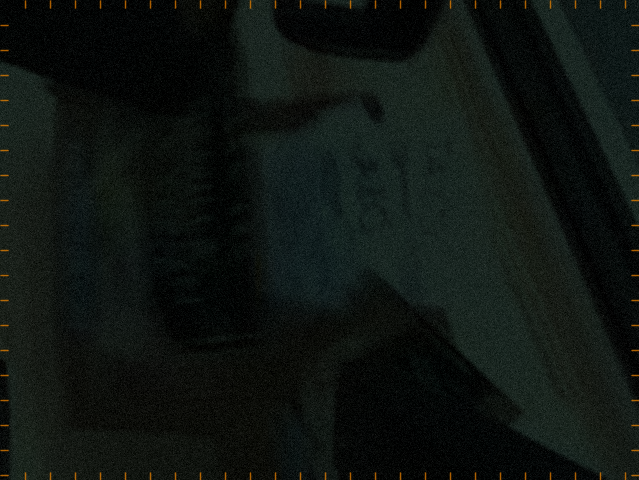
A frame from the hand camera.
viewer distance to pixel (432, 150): 384 mm
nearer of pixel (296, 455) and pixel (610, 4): pixel (296, 455)
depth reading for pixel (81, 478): 377 mm
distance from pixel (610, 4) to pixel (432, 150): 1533 mm
